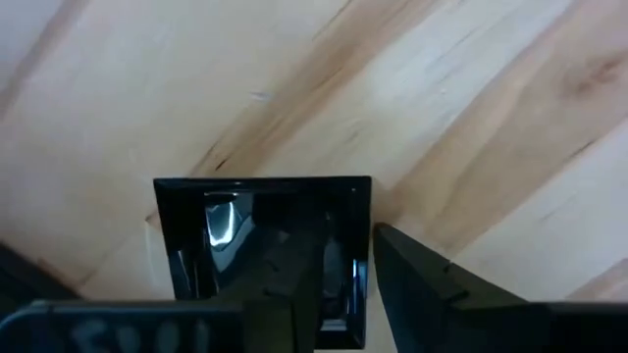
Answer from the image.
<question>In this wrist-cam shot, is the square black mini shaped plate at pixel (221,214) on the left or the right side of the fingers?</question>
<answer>I'd say left.</answer>
